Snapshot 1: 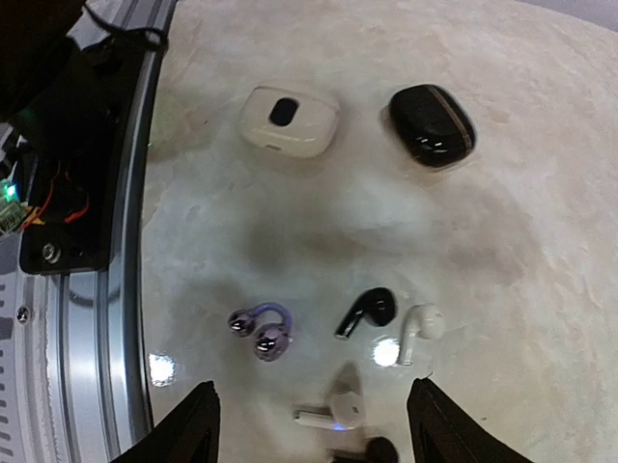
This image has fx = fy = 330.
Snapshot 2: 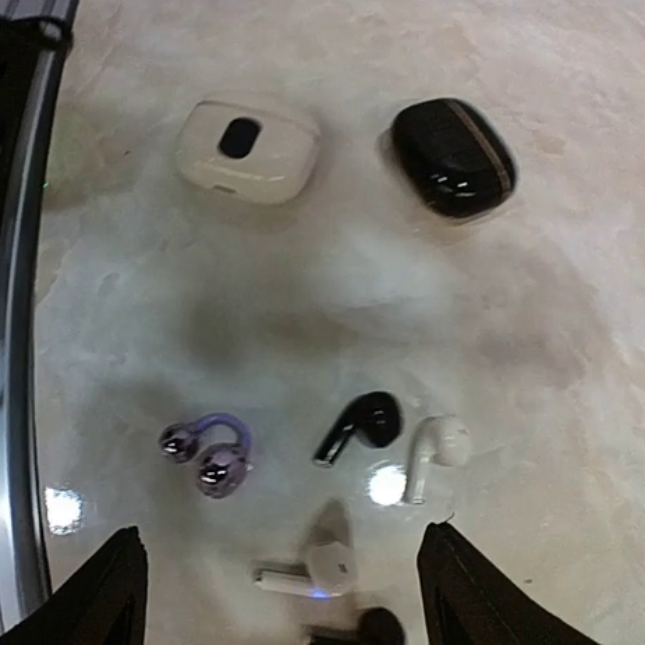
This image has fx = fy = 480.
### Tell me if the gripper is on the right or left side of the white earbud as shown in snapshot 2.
left

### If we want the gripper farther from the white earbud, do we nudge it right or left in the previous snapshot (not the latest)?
left

